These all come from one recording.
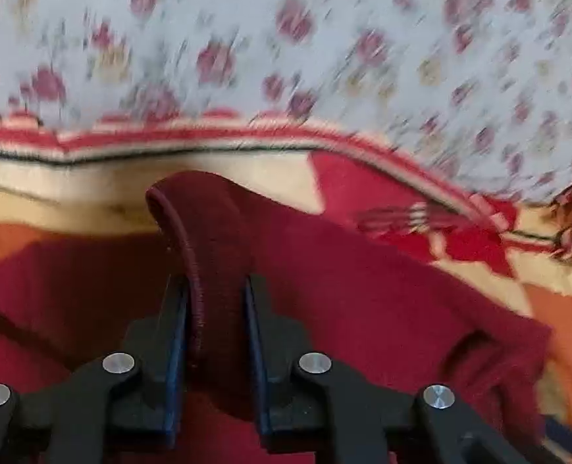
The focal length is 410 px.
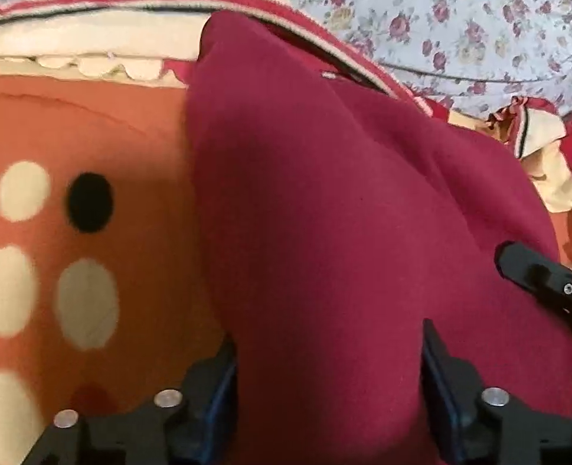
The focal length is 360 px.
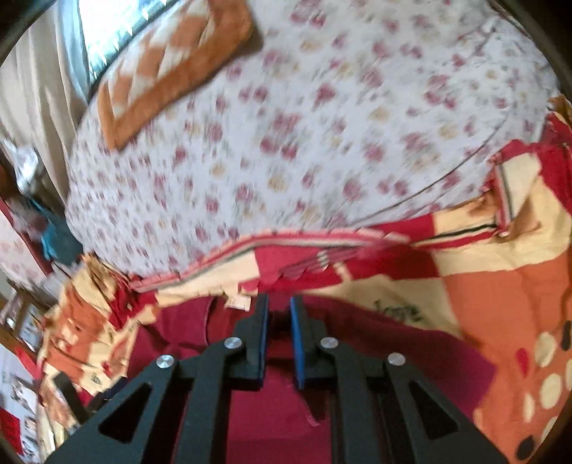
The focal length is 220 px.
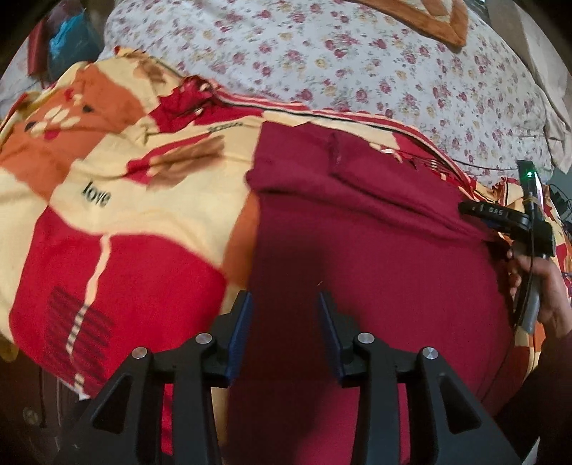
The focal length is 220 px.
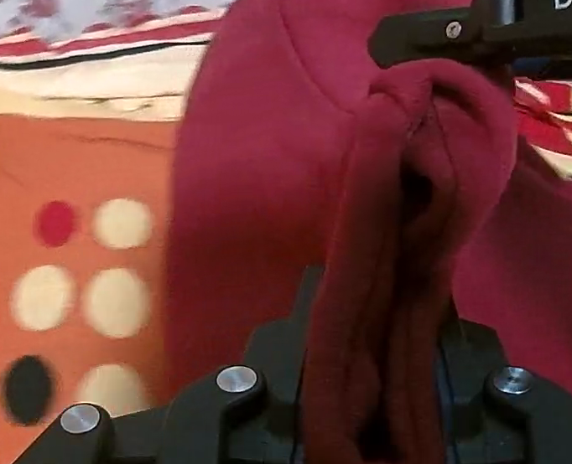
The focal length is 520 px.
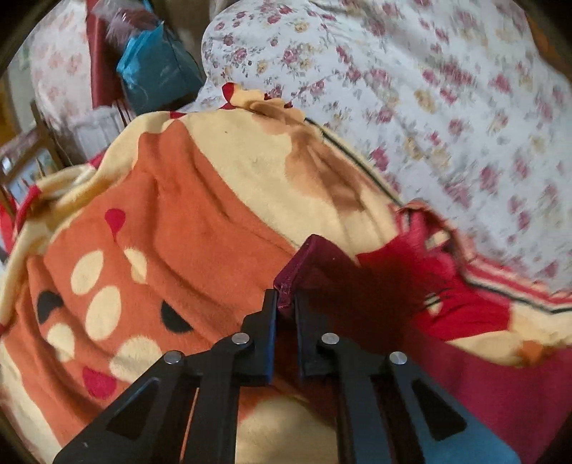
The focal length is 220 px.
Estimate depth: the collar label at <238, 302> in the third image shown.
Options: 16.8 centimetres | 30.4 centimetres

30.4 centimetres

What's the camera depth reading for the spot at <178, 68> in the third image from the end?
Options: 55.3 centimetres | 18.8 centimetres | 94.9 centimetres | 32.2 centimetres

32.2 centimetres

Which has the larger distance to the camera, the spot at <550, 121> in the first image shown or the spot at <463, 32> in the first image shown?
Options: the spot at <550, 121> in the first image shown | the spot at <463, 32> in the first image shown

the spot at <550, 121> in the first image shown

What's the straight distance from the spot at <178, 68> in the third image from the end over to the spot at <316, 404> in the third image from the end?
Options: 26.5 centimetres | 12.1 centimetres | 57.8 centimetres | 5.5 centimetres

57.8 centimetres

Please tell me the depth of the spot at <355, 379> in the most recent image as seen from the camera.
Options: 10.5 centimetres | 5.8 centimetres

5.8 centimetres

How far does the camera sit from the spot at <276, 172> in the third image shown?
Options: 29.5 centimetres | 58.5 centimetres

29.5 centimetres

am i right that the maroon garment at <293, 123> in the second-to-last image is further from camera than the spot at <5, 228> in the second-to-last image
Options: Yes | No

No

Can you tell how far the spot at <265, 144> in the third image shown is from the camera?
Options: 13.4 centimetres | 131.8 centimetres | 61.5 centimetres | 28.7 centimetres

28.7 centimetres

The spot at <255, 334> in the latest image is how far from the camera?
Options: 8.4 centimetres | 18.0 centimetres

8.4 centimetres

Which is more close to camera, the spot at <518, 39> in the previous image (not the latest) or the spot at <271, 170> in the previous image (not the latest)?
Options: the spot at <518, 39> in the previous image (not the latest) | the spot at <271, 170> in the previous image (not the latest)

the spot at <518, 39> in the previous image (not the latest)

